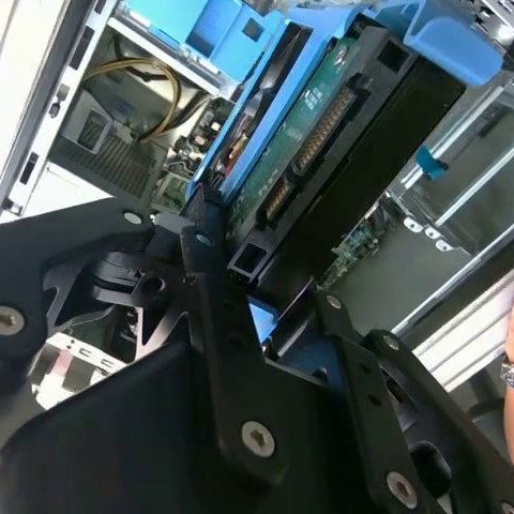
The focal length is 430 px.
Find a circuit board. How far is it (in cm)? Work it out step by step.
Location: (291, 134)
Endpoints: (227, 238), (352, 40)
Size in pixels = √((352 − 227)² + (238 − 40)²) = 234 px
True size ≈ 6.5 cm
Distance = focal length × true size / size in pixels = 430 × 6.5 / 234 = 11.9 cm
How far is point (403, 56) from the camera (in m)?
0.095
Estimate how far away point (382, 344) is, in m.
0.115
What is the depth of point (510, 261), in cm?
32.0
